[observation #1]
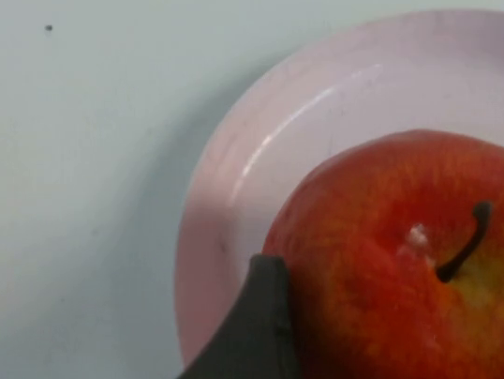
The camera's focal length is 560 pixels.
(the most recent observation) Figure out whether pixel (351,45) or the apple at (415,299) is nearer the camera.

apple at (415,299)

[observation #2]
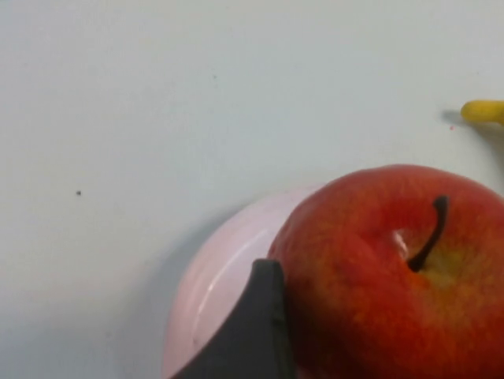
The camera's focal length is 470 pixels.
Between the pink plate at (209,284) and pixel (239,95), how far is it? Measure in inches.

6.2

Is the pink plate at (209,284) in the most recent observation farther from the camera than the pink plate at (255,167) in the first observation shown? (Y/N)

Y.

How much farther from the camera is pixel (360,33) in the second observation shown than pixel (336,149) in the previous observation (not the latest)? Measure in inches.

7.2

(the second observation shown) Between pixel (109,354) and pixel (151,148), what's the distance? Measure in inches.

5.5

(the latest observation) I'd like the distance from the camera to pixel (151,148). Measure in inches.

13.0

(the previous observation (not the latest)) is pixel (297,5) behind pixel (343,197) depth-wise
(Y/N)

Y.

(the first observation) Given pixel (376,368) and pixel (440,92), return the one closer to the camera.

pixel (376,368)

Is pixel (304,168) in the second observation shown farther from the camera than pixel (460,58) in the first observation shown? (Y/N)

Y.

